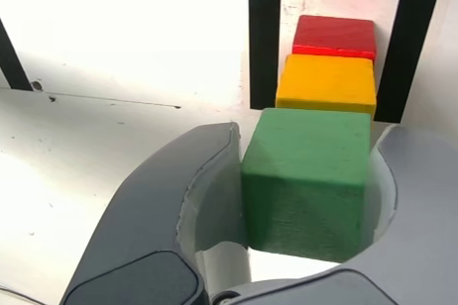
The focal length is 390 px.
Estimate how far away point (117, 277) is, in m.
0.072
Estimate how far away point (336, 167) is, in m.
0.113
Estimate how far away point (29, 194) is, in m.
0.389
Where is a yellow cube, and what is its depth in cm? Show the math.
Pixel: (317, 82)
Endpoints: (280, 79), (374, 87)
Size in pixels = sqrt((374 - 280)**2 + (87 - 79)**2) = 94 px
Physical size ~ 3.9 cm
Depth = focal length * physical size / size in pixels = 390 * 3.9 / 94 = 16.2 cm
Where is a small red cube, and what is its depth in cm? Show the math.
Pixel: (321, 36)
Endpoints: (295, 33), (373, 40)
Size in pixels = sqrt((373 - 295)**2 + (40 - 33)**2) = 78 px
Physical size ~ 3.8 cm
Depth = focal length * physical size / size in pixels = 390 * 3.8 / 78 = 19.0 cm
